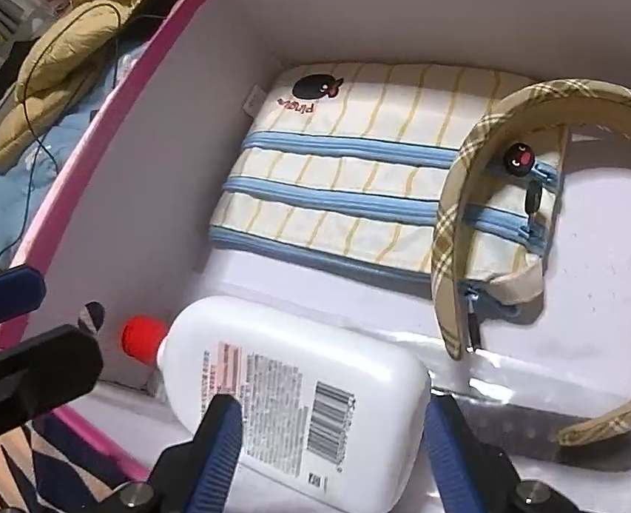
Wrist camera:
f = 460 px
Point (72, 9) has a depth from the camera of 77.6cm.
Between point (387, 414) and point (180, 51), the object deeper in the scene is point (180, 51).
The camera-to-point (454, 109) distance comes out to 22.3cm.
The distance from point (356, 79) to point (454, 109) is 6.5cm.
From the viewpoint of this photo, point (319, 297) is 22.5cm away.
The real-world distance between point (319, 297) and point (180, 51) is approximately 15.6cm.
